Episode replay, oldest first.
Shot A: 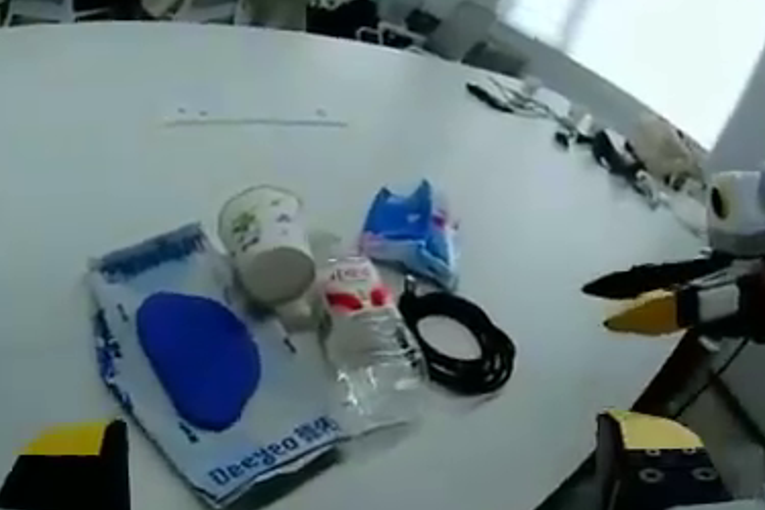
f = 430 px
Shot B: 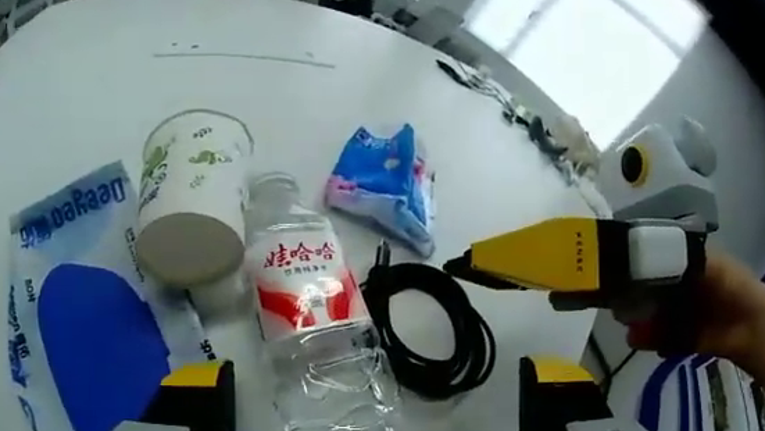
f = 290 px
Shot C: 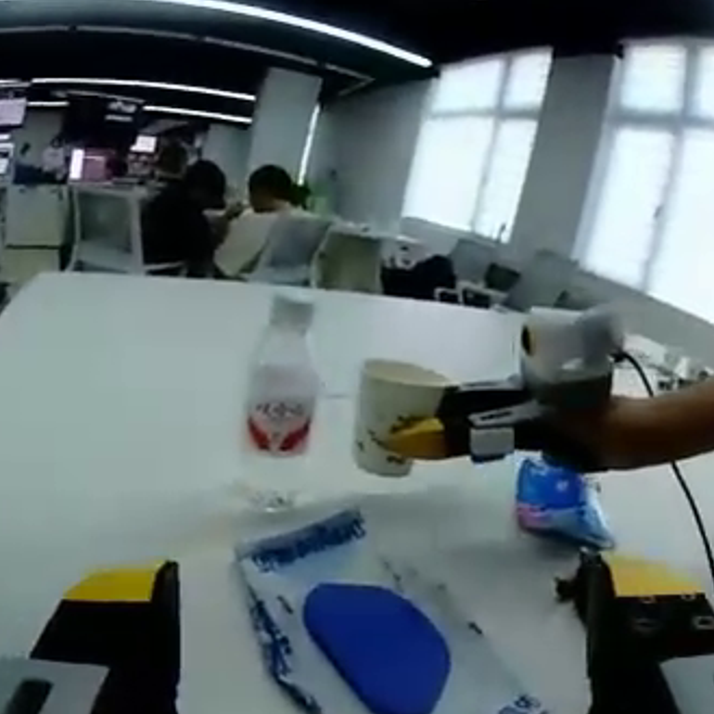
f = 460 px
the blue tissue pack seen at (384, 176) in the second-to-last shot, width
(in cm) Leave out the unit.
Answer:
10.7
